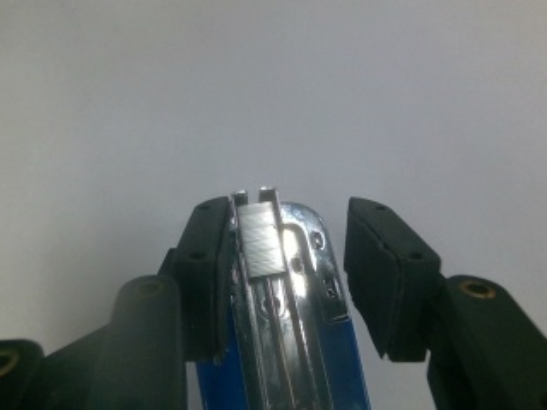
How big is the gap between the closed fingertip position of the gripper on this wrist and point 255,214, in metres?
0.011

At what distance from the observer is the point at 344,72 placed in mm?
190

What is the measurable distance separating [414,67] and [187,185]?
13.0cm

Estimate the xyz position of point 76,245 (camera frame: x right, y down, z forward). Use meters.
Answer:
(-0.082, 0.017, 0.149)

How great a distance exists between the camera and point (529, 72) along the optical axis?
0.636 feet

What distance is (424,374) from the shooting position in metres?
0.137

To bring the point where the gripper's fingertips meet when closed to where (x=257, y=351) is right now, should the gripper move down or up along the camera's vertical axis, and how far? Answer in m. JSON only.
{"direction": "down", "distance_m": 0.037}

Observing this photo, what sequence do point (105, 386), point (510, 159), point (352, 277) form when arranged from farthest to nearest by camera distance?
1. point (510, 159)
2. point (352, 277)
3. point (105, 386)

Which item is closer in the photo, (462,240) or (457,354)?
(457,354)

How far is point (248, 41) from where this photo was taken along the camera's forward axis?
196mm

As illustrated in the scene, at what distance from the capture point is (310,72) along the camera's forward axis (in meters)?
0.189

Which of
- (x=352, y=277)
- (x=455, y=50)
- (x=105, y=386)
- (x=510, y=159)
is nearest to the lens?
(x=105, y=386)

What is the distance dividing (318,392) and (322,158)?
98 mm

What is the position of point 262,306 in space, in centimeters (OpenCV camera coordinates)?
(-0.3, 3.1, 11.3)

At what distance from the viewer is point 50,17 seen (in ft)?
0.650

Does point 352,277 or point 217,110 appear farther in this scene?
point 217,110

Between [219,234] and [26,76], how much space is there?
0.549 ft

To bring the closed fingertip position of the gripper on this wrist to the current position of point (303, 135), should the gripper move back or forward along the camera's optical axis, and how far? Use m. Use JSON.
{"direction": "forward", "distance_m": 0.061}

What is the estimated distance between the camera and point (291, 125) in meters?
0.176

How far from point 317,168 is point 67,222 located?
0.110m

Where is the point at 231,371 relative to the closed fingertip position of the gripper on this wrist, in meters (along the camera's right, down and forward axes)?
(-0.017, 0.048, 0.007)

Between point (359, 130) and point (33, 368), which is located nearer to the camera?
point (33, 368)

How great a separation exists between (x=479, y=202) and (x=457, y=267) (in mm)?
32

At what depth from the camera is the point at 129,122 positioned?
174 millimetres

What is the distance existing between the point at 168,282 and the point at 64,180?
0.118 m

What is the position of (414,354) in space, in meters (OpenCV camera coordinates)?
(0.028, 0.030, 0.076)

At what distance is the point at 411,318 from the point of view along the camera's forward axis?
0.243 feet
